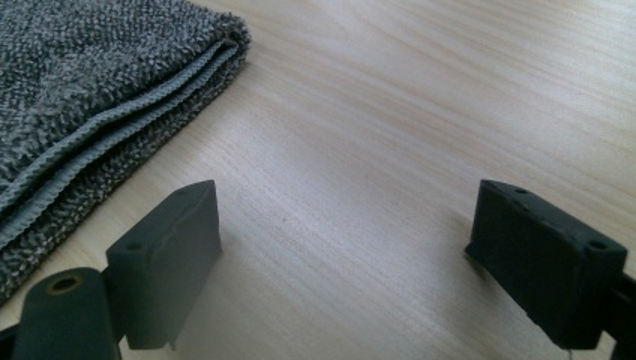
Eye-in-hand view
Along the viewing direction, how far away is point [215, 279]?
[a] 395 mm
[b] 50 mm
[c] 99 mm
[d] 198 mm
[c]
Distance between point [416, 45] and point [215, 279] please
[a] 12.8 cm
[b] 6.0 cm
[a]
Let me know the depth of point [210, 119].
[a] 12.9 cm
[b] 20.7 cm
[a]
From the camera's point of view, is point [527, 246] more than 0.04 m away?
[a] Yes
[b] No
[a]
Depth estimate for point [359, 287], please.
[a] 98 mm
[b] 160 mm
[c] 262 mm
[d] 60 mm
[a]
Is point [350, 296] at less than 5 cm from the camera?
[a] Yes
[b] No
[b]
